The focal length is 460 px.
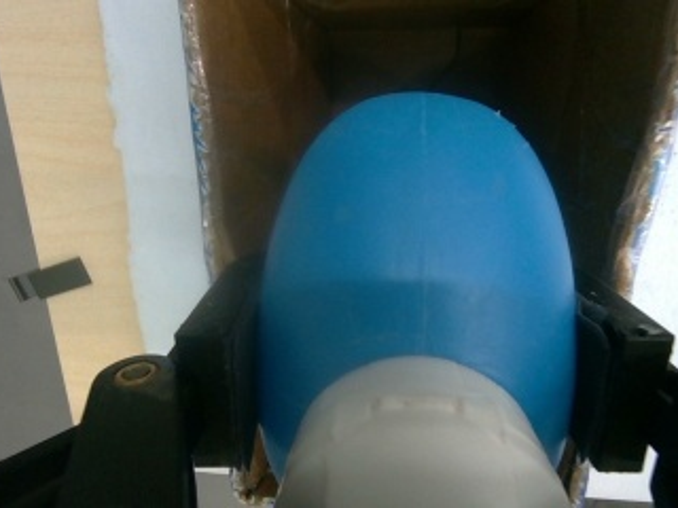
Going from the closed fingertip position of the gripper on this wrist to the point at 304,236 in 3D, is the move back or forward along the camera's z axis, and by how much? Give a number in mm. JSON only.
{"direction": "back", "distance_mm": 34}

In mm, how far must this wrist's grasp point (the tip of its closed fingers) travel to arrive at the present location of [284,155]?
73

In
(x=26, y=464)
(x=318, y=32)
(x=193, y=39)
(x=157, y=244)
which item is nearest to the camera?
(x=26, y=464)

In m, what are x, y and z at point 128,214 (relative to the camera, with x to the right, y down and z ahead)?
(-0.140, -0.026, 0.310)

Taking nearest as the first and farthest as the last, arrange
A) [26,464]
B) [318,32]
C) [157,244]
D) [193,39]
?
[26,464] → [193,39] → [318,32] → [157,244]

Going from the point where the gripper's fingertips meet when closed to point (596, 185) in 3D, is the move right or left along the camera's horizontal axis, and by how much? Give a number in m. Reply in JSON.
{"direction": "right", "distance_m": 0.053}

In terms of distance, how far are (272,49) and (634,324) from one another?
12.6cm

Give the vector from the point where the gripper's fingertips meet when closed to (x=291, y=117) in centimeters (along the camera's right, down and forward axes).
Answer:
(-3.0, -5.8, 5.7)

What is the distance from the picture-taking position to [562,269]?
3.10 inches

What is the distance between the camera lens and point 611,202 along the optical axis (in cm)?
10.6

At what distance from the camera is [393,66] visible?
248 millimetres

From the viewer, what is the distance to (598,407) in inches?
2.91

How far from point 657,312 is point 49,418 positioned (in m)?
1.337

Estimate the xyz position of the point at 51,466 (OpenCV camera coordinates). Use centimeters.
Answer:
(-4.0, 3.0, 6.5)

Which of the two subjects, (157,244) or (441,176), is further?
(157,244)

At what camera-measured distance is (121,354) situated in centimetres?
34.1

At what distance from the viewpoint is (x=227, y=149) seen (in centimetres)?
11.6

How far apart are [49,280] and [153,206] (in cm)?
11.0

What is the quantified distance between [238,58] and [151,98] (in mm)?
180

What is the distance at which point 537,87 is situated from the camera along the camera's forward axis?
171 mm

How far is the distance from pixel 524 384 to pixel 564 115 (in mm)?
103

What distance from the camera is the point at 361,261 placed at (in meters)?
0.073

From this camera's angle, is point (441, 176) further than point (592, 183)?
No

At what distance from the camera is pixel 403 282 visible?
0.071 meters

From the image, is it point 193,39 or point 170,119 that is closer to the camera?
point 193,39

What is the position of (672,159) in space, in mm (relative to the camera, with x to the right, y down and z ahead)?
(184, -52, 246)

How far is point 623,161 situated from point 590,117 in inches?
1.00
